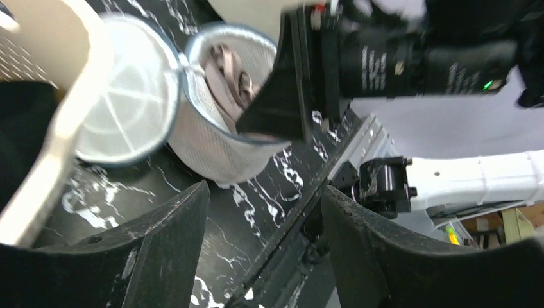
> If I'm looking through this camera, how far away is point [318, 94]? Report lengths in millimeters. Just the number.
220
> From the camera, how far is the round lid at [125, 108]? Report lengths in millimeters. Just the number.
288
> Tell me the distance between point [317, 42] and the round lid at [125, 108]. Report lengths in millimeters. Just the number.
207
